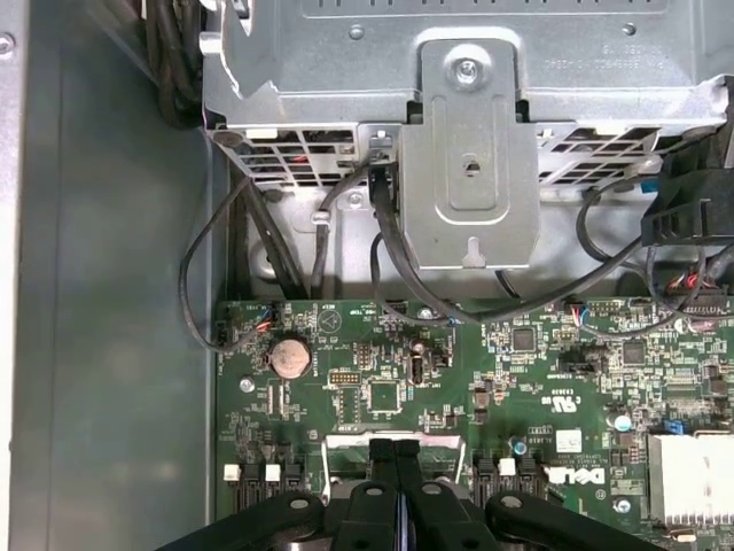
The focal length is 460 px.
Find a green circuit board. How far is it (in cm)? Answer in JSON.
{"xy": [582, 401], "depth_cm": 23.7}
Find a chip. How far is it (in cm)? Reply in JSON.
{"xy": [523, 338], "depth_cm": 23.9}
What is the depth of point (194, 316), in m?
0.22
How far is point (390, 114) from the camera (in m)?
0.17
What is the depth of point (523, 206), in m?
0.16
